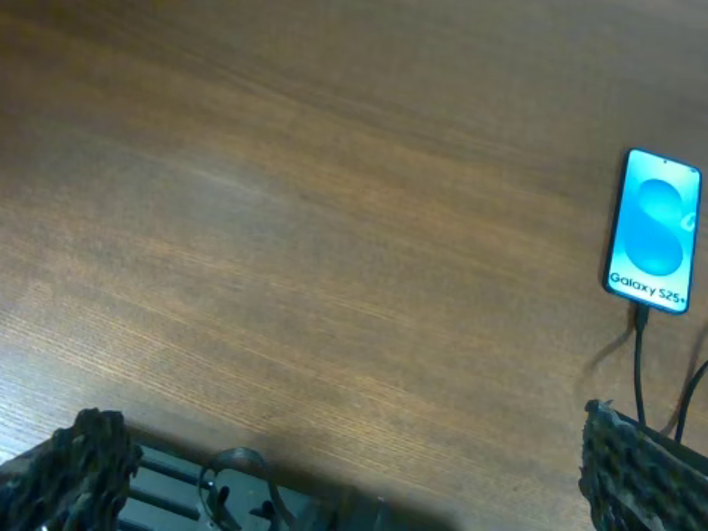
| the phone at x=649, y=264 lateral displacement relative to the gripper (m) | 0.261 right |
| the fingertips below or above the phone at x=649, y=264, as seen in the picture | below |
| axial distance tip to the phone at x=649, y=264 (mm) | 317 |
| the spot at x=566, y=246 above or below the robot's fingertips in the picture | above |
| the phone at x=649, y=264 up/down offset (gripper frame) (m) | 0.116 down |
